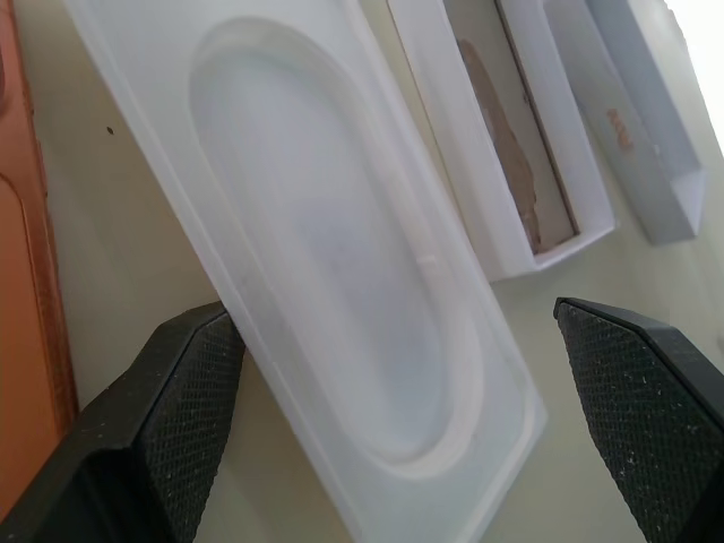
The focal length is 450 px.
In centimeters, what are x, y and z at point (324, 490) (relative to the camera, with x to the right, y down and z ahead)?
(-0.8, 4.7, 9.8)

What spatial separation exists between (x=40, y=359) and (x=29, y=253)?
1.7 centimetres

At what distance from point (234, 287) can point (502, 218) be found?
0.115m

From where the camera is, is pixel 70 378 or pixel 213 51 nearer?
pixel 70 378

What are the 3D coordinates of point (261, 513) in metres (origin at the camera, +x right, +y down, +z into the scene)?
(-0.020, 0.047, 0.087)

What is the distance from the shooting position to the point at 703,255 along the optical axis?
0.409m

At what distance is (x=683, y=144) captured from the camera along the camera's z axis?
0.351 metres

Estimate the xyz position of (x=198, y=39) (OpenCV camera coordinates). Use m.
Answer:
(-0.038, -0.055, 0.103)

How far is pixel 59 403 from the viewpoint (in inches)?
2.81

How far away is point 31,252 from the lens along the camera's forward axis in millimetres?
72

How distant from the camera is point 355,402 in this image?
0.115m

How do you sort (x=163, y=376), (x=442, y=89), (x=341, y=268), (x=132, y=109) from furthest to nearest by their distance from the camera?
(x=442, y=89)
(x=341, y=268)
(x=132, y=109)
(x=163, y=376)

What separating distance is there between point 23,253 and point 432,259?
0.364 ft

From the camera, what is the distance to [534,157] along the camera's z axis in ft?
0.742

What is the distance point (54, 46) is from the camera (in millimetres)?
84

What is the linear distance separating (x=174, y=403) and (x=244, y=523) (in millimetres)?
37

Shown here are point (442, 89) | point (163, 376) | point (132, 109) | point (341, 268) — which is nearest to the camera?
point (163, 376)

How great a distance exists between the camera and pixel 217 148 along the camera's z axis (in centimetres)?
10.5

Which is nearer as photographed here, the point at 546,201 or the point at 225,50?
the point at 225,50

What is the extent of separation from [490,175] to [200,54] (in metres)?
0.109

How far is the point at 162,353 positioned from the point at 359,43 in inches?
4.92

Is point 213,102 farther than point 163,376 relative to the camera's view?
Yes

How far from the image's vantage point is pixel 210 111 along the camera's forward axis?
0.106 metres
